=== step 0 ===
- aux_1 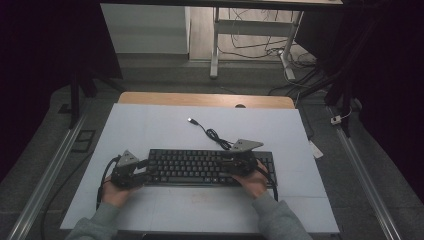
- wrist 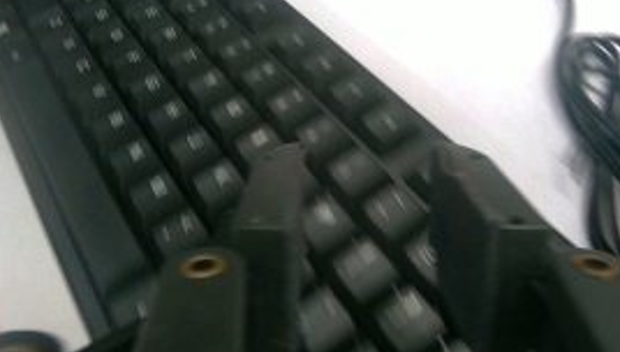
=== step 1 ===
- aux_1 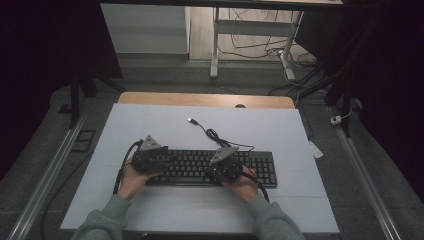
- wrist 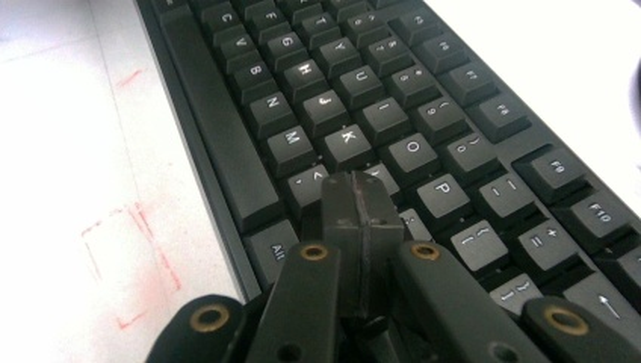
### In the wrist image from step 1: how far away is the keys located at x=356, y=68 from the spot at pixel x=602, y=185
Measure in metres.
0.100 meters

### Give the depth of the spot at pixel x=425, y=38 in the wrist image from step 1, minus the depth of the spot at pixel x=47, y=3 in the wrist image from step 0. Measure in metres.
-0.089 meters

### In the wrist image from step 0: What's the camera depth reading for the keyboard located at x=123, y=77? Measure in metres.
0.200 meters

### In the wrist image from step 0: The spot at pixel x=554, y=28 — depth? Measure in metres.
0.234 meters

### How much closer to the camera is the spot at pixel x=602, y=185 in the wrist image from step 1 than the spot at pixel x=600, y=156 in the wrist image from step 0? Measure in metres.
0.066 meters

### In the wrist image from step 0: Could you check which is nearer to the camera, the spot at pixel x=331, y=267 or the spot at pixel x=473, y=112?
the spot at pixel x=331, y=267

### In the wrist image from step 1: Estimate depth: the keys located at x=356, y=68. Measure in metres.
0.141 meters

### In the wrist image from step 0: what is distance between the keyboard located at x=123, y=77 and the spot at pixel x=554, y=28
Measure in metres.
0.196 meters

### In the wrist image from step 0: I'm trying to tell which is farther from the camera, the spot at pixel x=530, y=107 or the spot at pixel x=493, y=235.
the spot at pixel x=530, y=107

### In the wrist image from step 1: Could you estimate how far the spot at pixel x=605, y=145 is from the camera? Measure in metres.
0.145 meters

